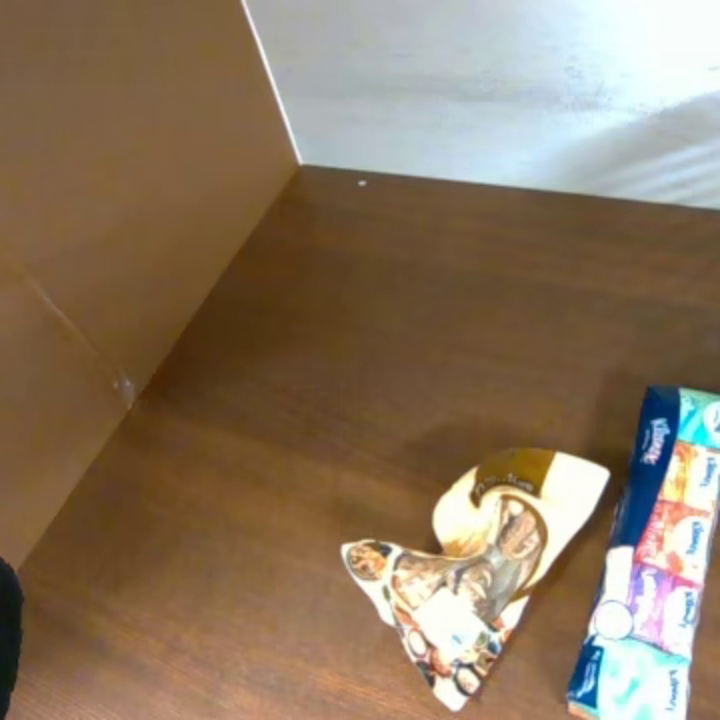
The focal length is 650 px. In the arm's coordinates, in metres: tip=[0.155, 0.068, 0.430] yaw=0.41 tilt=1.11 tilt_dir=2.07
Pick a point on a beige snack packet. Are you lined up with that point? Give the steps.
Beige snack packet: pixel (513, 511)
Spot straight below the gripper: below the picture
Gap right in the picture ~ 0.019 m
Gap up in the picture ~ 0.187 m
Picture right, in the arm's axes = (cos(yaw), sin(yaw)) = (cos(0.41), sin(0.41)) = (0.917, 0.399)
Picture up, in the arm's axes = (-sin(yaw), cos(yaw)) = (-0.399, 0.917)
Move = gap right * picture right + gap up * picture up = 0.019 * (0.917, 0.399) + 0.187 * (-0.399, 0.917) = (-0.057, 0.179) m
Goal = tip + move = (0.155, 0.068) + (-0.057, 0.179) = (0.098, 0.247) m
Distance to move = sqrt((-0.057)**2 + 0.179**2) = 0.188 m
Lined up (within 0.02 m)? 0.188 >= 0.02, so no
